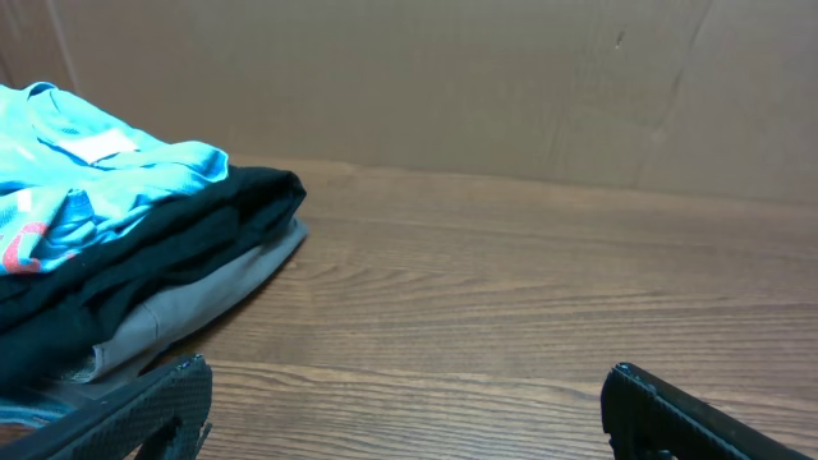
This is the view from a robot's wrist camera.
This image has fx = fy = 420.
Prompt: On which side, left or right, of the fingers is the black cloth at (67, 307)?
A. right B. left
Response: B

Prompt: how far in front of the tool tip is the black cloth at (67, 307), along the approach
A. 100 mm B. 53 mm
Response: A

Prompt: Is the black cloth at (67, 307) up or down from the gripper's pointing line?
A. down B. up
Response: A

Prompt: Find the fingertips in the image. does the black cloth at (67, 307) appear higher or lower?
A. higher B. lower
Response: A

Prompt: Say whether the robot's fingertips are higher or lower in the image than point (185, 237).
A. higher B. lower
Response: B

